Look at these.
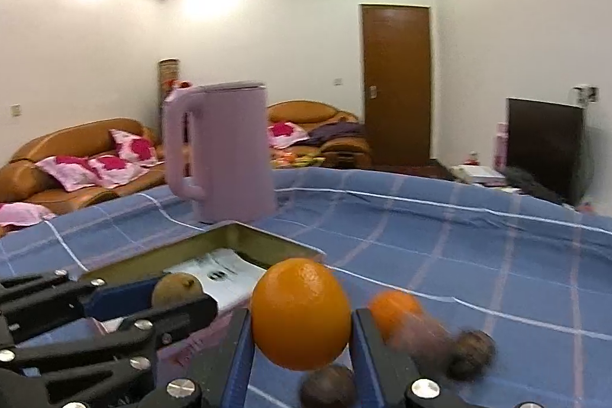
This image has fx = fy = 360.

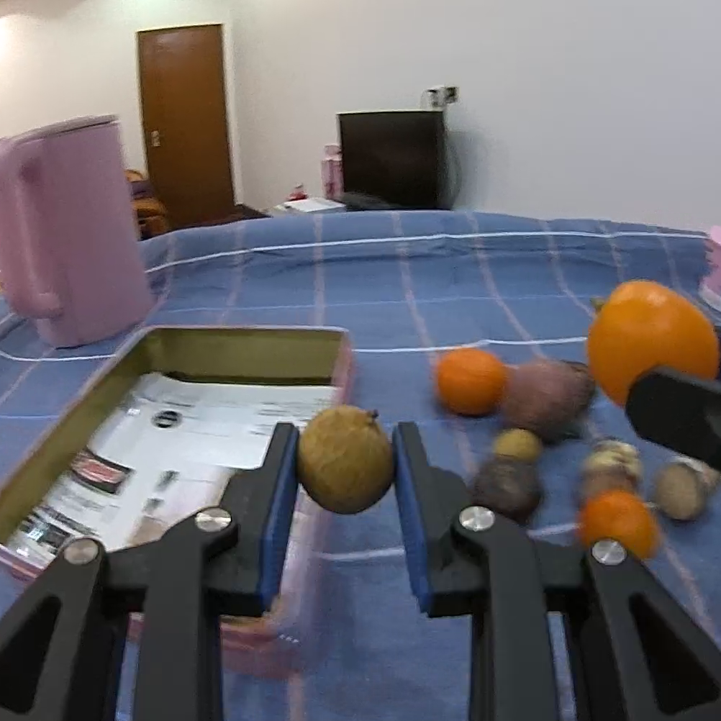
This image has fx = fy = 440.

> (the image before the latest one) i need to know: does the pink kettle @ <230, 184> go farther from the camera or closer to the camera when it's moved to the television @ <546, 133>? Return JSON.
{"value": "farther"}
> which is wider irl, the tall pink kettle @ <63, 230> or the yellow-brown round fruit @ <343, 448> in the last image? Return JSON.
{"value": "tall pink kettle"}
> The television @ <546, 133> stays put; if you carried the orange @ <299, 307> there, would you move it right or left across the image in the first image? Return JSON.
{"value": "right"}
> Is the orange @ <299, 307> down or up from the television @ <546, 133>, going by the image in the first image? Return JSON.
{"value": "down"}
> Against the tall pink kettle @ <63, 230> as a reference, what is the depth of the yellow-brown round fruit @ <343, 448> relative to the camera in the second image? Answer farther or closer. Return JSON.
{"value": "closer"}
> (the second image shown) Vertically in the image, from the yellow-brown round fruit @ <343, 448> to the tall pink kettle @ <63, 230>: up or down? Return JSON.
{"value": "up"}
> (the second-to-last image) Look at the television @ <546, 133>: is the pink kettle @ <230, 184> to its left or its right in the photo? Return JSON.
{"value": "left"}
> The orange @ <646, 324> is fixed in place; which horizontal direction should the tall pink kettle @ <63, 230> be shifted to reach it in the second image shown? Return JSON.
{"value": "right"}
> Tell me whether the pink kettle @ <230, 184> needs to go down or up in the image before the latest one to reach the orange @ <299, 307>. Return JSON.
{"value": "down"}
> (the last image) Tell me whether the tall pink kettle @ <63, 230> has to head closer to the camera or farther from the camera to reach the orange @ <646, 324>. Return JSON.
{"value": "closer"}
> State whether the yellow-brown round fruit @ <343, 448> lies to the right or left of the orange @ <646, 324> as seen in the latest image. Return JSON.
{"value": "left"}
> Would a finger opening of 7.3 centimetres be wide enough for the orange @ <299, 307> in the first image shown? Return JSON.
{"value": true}
